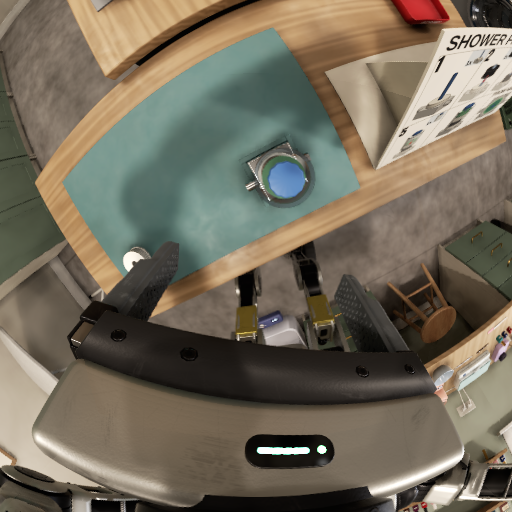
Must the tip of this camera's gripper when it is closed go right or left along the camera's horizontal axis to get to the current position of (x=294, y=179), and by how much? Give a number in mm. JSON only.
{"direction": "right", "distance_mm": 38}

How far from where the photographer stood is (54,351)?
42.11 inches

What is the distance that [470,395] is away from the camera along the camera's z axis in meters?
0.783

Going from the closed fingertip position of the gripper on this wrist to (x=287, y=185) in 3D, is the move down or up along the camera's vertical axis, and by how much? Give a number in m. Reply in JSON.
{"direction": "up", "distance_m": 0.087}

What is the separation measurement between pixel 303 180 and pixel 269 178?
37 millimetres

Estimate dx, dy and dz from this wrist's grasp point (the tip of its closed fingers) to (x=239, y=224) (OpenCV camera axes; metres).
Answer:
(-0.032, -0.065, 0.244)

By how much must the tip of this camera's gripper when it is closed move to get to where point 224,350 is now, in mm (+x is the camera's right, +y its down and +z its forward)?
(-12, 15, -93)

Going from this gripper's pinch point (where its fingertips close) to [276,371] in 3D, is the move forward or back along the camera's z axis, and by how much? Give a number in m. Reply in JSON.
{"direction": "back", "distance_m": 0.096}

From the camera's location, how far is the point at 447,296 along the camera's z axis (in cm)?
140.1

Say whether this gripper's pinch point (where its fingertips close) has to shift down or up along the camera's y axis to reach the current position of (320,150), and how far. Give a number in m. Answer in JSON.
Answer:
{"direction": "up", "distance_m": 0.181}

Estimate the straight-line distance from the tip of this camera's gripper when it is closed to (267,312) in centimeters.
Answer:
147.1

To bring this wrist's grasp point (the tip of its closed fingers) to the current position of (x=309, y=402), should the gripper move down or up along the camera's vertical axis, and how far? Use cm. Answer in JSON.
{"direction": "down", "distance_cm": 2.5}

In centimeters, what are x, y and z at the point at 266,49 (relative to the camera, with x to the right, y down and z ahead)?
(1.7, -32.7, 26.6)

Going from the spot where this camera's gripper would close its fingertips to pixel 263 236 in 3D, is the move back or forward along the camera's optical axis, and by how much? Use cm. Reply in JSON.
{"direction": "forward", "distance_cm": 26.6}

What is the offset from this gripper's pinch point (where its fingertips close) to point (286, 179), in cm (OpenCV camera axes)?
(2.9, -9.2, 8.6)

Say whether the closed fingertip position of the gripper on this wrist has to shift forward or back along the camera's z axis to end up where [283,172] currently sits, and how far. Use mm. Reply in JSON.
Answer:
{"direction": "forward", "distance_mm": 83}

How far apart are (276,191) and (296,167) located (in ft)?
0.112

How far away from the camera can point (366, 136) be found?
1.090ft

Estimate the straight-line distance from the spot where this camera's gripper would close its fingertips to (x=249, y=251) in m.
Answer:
0.280

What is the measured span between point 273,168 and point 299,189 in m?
0.036
